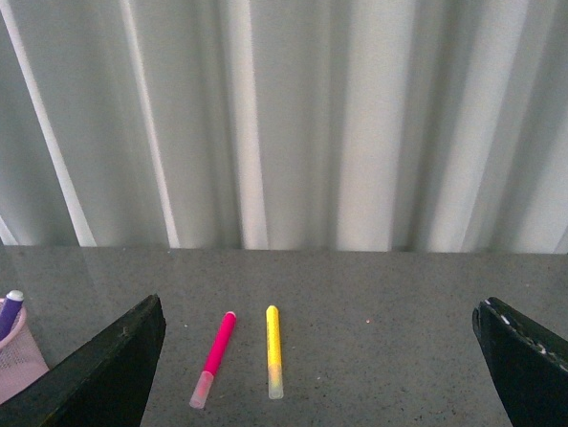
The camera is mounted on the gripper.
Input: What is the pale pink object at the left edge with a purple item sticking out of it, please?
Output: A container, possibly a cup or basket.
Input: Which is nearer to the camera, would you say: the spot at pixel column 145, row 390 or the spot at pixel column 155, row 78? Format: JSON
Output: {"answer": "spot at pixel column 145, row 390"}
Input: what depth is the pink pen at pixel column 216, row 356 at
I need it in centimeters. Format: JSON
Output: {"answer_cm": 43.9}
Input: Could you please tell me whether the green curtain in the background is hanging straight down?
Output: The curtain is grey, not green.
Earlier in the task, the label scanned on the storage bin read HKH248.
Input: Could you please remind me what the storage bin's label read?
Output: It read HKH248.
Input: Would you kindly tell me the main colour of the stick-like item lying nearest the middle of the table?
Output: Yellow.
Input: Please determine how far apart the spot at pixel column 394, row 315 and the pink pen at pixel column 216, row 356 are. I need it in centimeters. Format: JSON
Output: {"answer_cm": 23.8}
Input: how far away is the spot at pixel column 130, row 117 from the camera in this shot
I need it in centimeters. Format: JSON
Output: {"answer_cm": 60.2}
